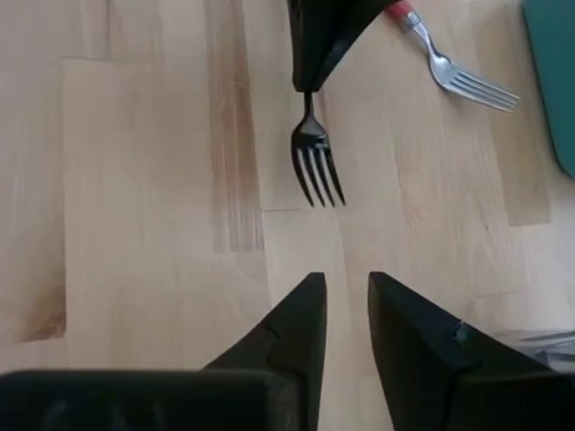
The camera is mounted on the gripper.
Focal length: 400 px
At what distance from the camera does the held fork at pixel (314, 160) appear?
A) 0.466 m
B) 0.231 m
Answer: B)
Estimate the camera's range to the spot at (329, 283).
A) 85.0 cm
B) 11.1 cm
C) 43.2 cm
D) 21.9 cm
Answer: D)
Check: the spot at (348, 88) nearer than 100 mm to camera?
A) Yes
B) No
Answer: B)
